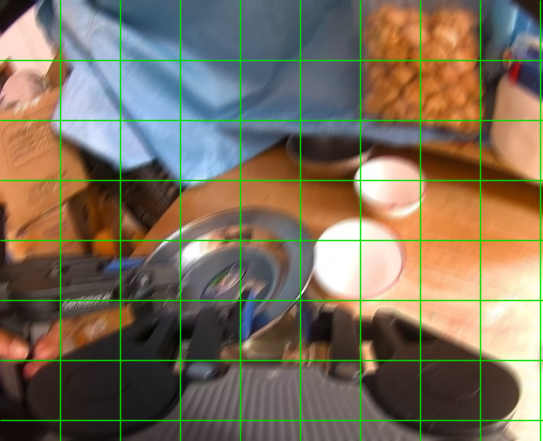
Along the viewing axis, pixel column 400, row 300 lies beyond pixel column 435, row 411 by 7.1 inches.
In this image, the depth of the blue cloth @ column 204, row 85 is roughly 13.2 inches.
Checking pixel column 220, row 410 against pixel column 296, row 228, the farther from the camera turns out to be pixel column 296, row 228.
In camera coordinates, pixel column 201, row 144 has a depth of 15.8 inches.
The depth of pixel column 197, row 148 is 15.5 inches.
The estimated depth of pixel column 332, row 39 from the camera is 10.8 inches.
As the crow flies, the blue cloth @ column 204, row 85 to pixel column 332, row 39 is 8.3 inches.
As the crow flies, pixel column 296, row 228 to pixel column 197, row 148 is 11.8 inches.
